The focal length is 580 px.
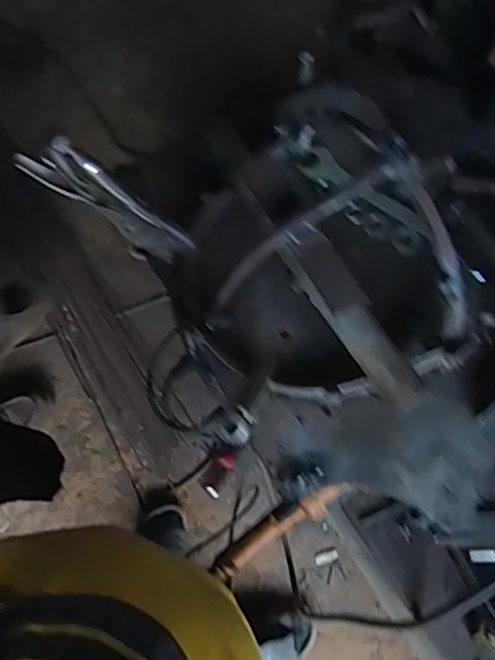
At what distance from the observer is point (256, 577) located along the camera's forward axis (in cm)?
120.7

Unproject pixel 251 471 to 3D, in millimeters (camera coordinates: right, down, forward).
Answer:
(9, 306, 1256)

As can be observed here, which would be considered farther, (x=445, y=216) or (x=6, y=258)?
(x=6, y=258)

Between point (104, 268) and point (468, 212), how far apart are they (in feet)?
3.490

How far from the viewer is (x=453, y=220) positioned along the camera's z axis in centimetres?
50.8

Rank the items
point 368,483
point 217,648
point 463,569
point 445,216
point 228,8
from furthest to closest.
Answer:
point 228,8, point 463,569, point 445,216, point 368,483, point 217,648

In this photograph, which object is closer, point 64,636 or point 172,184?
point 64,636

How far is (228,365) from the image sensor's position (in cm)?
49.9

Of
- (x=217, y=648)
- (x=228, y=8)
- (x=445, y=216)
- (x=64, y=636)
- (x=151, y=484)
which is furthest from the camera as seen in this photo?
(x=228, y=8)

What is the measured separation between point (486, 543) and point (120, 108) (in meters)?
1.480

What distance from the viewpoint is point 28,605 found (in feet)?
0.870

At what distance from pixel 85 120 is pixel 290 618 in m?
1.397

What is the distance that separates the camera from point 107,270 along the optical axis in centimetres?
141.5

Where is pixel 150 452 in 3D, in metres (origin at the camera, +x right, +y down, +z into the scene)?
(-0.218, 0.275, 1.307)

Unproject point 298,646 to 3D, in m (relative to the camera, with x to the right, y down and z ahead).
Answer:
(0.101, 0.625, 1.151)

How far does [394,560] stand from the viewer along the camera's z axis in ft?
2.453

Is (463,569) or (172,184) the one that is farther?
(463,569)

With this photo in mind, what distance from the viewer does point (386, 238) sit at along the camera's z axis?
0.533 metres

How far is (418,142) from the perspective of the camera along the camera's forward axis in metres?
0.633

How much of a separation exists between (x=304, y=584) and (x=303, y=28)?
144.5 centimetres

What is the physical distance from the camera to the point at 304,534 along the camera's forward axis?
1.250 metres

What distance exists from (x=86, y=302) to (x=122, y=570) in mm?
1144

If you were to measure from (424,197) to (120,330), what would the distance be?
1082 millimetres
